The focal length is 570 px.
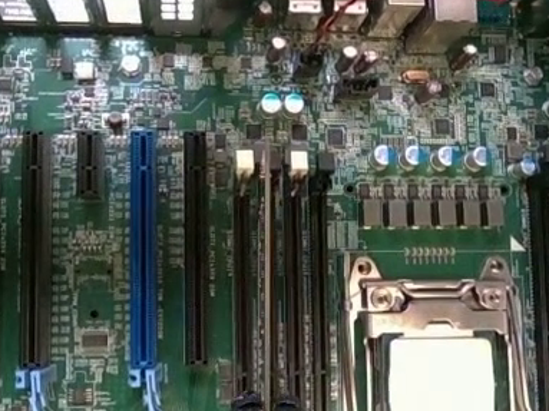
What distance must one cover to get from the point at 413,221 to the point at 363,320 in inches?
1.76

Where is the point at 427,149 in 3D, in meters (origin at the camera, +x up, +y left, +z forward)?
(0.023, -0.063, 0.244)

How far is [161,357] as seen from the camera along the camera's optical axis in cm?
21.2

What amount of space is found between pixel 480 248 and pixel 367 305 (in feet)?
0.181

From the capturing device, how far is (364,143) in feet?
0.788

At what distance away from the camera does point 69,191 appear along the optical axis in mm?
217

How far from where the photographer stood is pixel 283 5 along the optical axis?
24.0cm

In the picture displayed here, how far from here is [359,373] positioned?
0.221 metres

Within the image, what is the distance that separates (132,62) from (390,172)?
0.374 feet

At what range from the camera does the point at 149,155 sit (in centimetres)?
21.8

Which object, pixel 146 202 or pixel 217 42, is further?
pixel 217 42

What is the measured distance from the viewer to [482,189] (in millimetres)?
245

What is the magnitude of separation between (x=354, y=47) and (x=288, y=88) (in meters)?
0.030

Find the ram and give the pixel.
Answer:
(268, 282)

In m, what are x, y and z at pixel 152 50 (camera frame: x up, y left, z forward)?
(0.063, 0.050, 0.232)

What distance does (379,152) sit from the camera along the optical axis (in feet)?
0.762

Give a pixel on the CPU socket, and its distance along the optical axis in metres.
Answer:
[436,384], 0.221 metres

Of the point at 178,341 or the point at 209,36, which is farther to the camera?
the point at 209,36

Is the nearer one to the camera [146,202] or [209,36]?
[146,202]
